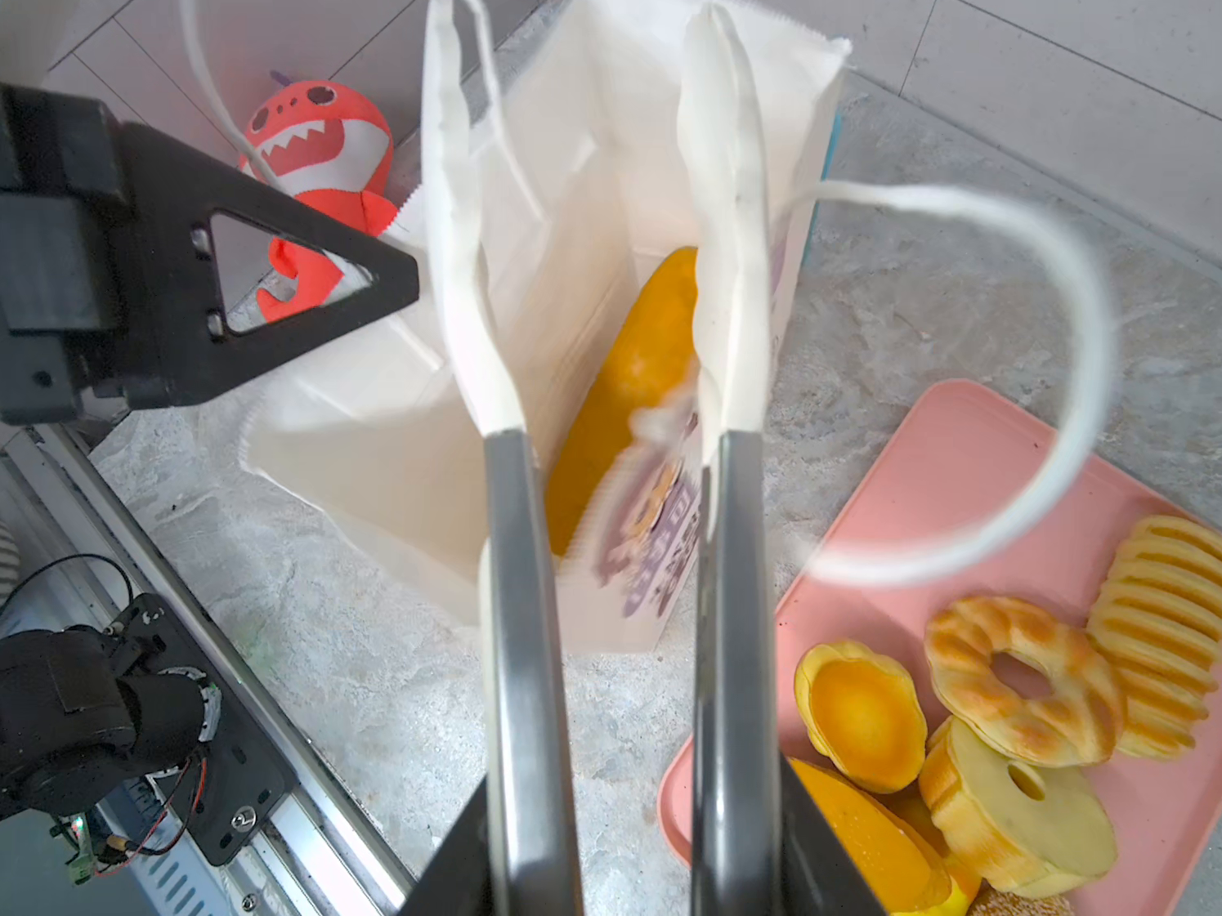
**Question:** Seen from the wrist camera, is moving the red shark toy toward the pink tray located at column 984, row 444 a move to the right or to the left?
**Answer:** Right.

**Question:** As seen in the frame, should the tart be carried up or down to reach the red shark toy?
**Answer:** Up.

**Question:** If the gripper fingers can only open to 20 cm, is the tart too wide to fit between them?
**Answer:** No.

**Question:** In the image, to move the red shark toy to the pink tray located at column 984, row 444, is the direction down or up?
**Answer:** Down.

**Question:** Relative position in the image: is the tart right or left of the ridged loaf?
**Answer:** Left.

